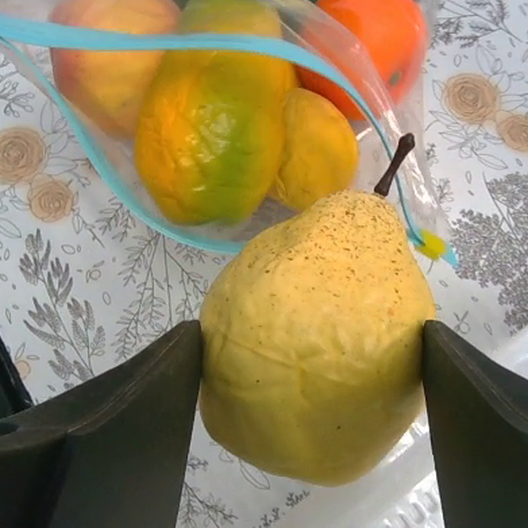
To crop this photo so the yellow-green fruit at (x=322, y=151) stays in but the pale blue zip strip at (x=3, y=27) is cut off, which side should I trim from, left or right? Answer in JSON.
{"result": "left"}
After exchanging the positions of the pale blue zip strip and the yellow-green fruit at (x=322, y=151), would the camera see the yellow-green fruit at (x=322, y=151) as the nearer of the two? Answer in JSON.
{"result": "yes"}
If the yellow-green fruit at (x=322, y=151) and the pale blue zip strip were lined up directly in front of the lens without changing how far each is from it, which would stay fully visible, the yellow-green fruit at (x=322, y=151) or the pale blue zip strip? Answer in JSON.
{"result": "the pale blue zip strip"}
Should a rope on the pale blue zip strip be pulled leftwards to centre it in the frame? Answer in JSON.
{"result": "no"}
